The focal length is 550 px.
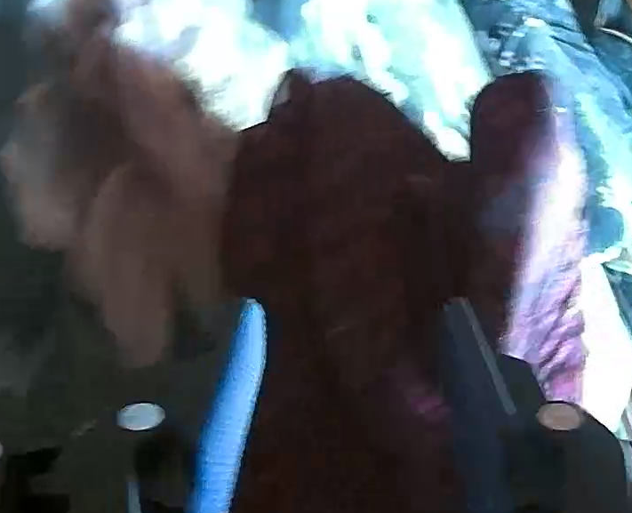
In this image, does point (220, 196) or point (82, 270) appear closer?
point (82, 270)

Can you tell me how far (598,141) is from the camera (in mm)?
1055

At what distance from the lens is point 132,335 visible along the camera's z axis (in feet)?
0.70

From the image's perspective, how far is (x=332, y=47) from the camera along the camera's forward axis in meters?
0.47

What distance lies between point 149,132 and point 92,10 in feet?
0.24

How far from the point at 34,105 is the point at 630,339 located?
1445 millimetres

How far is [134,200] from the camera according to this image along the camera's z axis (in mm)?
236

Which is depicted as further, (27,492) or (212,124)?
(212,124)

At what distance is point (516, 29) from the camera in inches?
43.07

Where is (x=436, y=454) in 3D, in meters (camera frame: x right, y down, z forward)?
(0.031, 0.053, 0.136)

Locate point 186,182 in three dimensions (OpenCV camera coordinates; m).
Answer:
(-0.065, -0.035, 0.266)

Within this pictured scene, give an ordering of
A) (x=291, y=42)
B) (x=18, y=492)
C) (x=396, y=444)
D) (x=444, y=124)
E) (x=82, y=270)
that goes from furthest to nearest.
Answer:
(x=444, y=124) > (x=291, y=42) > (x=82, y=270) > (x=396, y=444) > (x=18, y=492)

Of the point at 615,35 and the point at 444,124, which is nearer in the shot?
the point at 444,124

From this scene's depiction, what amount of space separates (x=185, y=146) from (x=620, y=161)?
45.94 inches

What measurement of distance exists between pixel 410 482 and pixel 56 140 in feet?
0.62

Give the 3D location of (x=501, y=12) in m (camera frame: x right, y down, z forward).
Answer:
(0.422, -0.548, 1.108)

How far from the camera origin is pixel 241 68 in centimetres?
33.8

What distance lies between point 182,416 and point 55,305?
13.7 centimetres

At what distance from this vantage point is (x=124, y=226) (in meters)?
0.23

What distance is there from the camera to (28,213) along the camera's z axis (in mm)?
196

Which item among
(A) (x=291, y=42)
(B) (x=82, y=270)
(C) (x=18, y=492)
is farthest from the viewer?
(A) (x=291, y=42)

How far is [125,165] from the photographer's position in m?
0.24

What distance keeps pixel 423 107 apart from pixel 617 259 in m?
1.03
